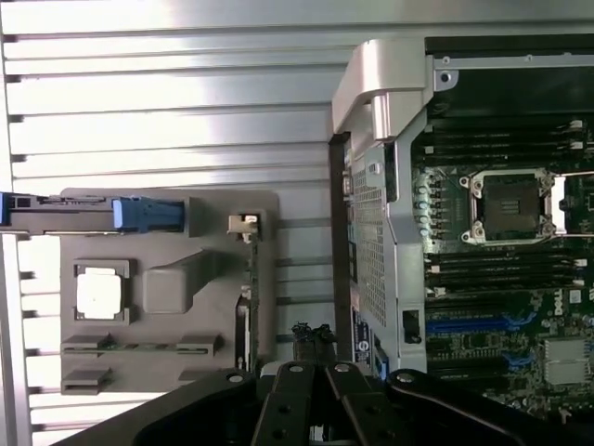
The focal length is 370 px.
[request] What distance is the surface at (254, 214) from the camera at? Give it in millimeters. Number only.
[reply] 330
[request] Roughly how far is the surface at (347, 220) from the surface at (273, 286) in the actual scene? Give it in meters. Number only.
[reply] 0.101
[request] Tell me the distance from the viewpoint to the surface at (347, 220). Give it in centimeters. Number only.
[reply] 36.4
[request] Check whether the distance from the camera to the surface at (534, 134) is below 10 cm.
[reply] No.
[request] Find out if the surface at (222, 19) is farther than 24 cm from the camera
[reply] Yes.
